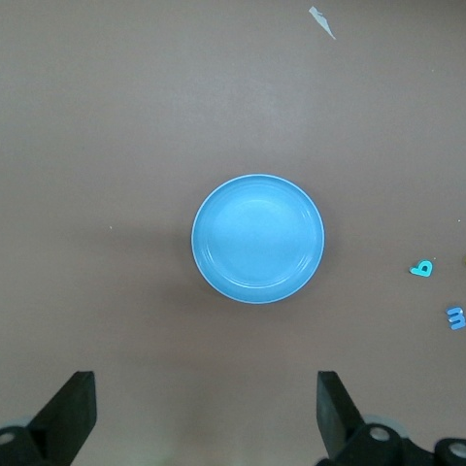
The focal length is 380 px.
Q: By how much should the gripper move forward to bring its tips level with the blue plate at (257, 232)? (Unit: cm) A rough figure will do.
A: 41
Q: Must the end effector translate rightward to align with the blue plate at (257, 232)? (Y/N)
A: Y
